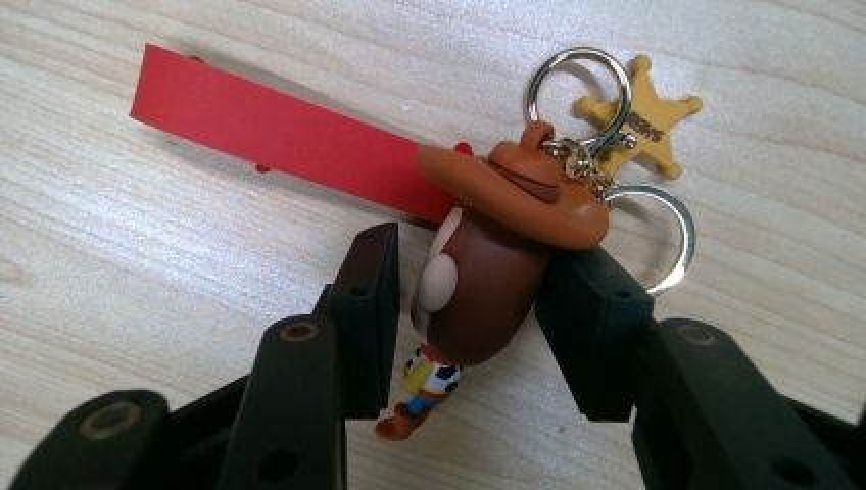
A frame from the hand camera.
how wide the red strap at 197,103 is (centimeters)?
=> I'd say 1.5 centimeters.
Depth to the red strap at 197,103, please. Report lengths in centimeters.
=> About 9.0 centimeters.
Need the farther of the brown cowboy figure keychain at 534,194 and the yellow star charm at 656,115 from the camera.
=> The yellow star charm, by depth.
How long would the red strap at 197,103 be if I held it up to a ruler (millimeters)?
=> That's around 66 millimeters.
